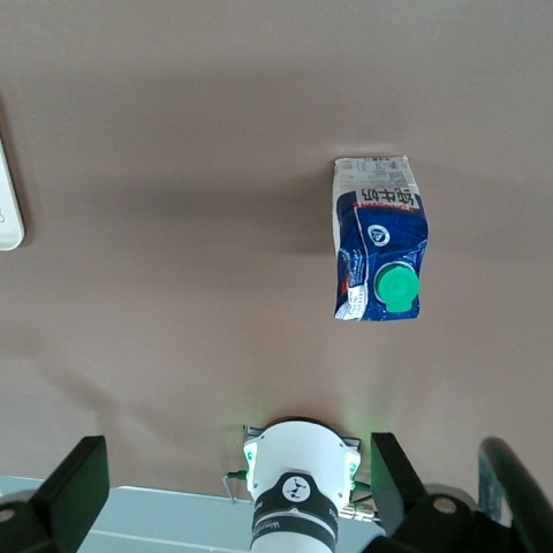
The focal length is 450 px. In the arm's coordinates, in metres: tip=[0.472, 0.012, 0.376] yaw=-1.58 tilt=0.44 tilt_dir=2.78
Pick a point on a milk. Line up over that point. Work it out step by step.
Milk: at (380, 239)
Going straight down, the gripper lands at: (310, 159)
Error right in the picture: about 0.064 m
Error up in the picture: about -0.007 m
Picture right, in the arm's axes = (cos(yaw), sin(yaw)) = (cos(-1.58), sin(-1.58)) = (-0.009, -1.000)
Picture up, in the arm's axes = (-sin(yaw), cos(yaw)) = (1.000, -0.009)
Move = error right * picture right + error up * picture up = 0.064 * (-0.009, -1.000) + (-0.007) * (1.000, -0.009) = (-0.008, -0.064) m
Goal = tip + move = (0.472, 0.012) + (-0.008, -0.064) = (0.464, -0.052) m
Distance to move = sqrt((-0.008)^2 + (-0.064)^2) = 0.064 m
Already lined up (within 0.02 m)? 0.064 >= 0.02, so no
